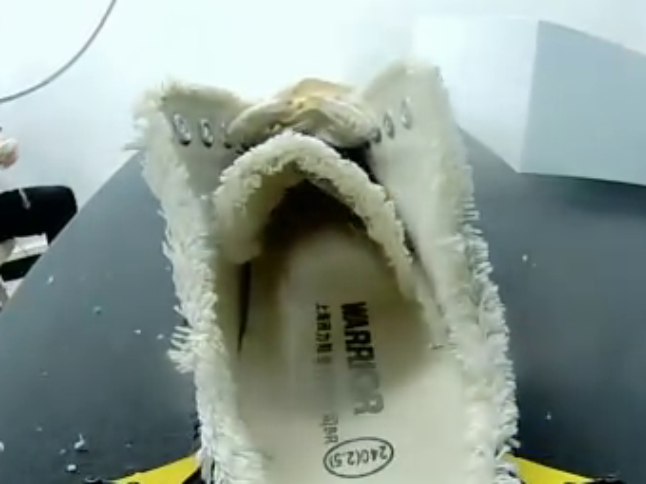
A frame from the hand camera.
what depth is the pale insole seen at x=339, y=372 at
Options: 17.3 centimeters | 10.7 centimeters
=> 10.7 centimeters
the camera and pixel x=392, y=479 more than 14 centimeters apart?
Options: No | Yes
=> No
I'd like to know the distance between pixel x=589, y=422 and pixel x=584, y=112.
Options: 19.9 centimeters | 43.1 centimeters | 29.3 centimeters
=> 29.3 centimeters
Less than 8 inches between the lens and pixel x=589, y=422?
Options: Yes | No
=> Yes
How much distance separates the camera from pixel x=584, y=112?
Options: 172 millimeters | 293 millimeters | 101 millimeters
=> 293 millimeters
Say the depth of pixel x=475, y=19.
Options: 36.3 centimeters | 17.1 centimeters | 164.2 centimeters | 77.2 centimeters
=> 36.3 centimeters
